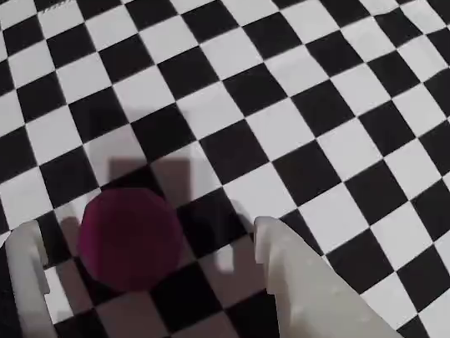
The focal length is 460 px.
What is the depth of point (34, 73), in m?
0.19
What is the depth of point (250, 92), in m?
0.18
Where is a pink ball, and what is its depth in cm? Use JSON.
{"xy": [131, 238], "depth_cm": 13.2}
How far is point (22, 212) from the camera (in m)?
0.16
